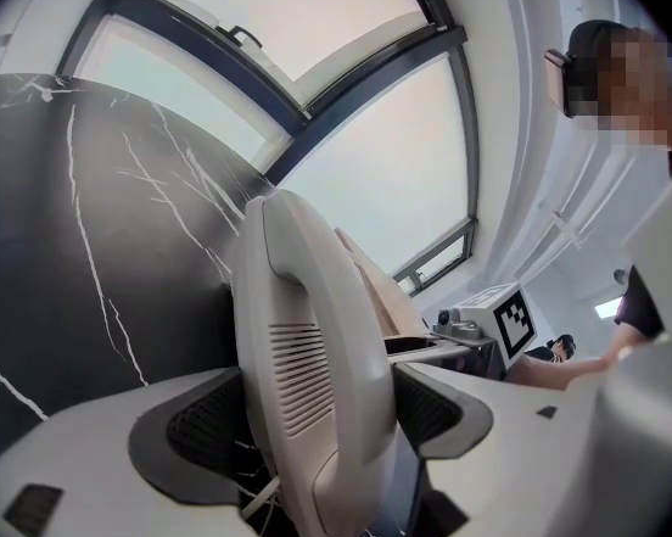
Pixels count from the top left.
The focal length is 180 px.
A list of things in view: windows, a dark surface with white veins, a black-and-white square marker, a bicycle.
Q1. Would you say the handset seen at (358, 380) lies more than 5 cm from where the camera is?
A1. Yes.

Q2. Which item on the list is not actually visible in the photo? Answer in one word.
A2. Bicycle

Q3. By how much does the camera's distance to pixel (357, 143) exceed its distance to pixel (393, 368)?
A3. Pixel (357, 143) is farther by 69.0 cm.

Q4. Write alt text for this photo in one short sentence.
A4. A gripper's wrist camera shows a white handset between its jaws beside a dark marbled surface, with windows and people beyond.

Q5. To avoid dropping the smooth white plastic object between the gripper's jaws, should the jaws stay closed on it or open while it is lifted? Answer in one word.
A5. Closed

